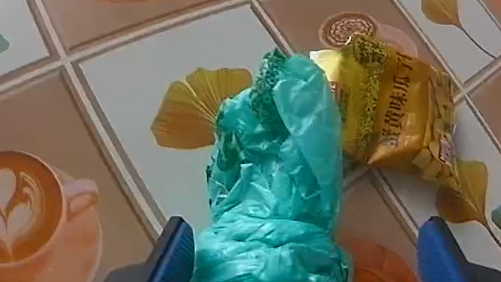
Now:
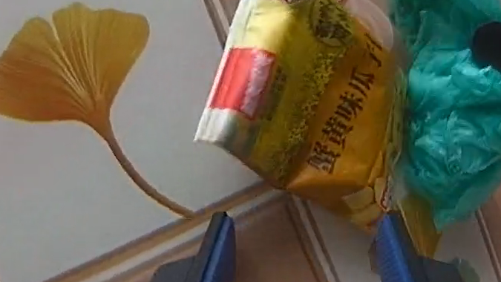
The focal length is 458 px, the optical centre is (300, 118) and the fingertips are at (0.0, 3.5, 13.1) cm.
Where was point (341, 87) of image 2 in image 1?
[388, 90]
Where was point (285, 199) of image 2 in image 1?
[368, 172]
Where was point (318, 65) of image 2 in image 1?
[368, 81]
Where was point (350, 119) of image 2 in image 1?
[401, 109]
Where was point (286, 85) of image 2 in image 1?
[349, 99]
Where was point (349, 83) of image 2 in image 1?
[394, 86]
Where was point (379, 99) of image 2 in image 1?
[417, 91]
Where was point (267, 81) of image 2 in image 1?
[335, 99]
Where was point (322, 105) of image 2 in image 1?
[379, 105]
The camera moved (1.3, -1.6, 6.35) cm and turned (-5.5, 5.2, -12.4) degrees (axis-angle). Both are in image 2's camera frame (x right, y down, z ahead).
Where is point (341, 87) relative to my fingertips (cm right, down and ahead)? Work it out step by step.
In image 1: (388, 90)
Lens distortion: small
With the camera's turn undone = (388, 90) rotated by (5.5, -5.2, 12.4) degrees = (355, 62)
Shift in y = 62 - 87 = -25 px
Pixels from centre = 62 - 118 = -56 px
Depth = (focal length × move down - pixels from centre × move ahead) / shift = (458 × (-1.6) - (-56) × 6.35) / (-25) = (-732.8 - (-355.6)) / (-25) = -377.2 / (-25) = 15.1 cm
Right of the camera = (x - centre x) × depth / focal length = (341 - 300) × 15.1 / 458 = 1.4 cm
Down from the camera = (y - centre y) × depth / focal length = (87 - 118) × 15.1 / 458 = -1.0 cm
From the fingertips = (right, down, depth) - fingertips = (1.4, -1.0, 15.1) - (0.0, 3.5, 13.1) = (1.4, -4.5, 2.0) cm
Would closing now pinch that exact spot? no
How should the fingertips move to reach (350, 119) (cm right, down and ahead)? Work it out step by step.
In image 1: (401, 109)
Lens distortion: small
With the camera's turn undone = (401, 109) rotated by (5.5, -5.2, 12.4) degrees = (363, 83)
Shift in y = 83 - 119 = -36 px
Pixels from centre = 83 - 118 = -35 px
Depth = (focal length × move down - pixels from centre × move ahead) / shift = (458 × (-1.6) - (-35) × 6.35) / (-36) = (-732.8 - (-222.25)) / (-36) = -510.55 / (-36) = 14.2 cm
Right of the camera = (x - centre x) × depth / focal length = (350 - 300) × 14.2 / 458 = 1.6 cm
Down from the camera = (y - centre y) × depth / focal length = (119 - 118) × 14.2 / 458 = 0.0 cm
From the fingertips = (right, down, depth) - fingertips = (1.6, 0.0, 14.2) - (0.0, 3.5, 13.1) = (1.6, -3.5, 1.1) cm
Would closing now pinch that exact spot? no
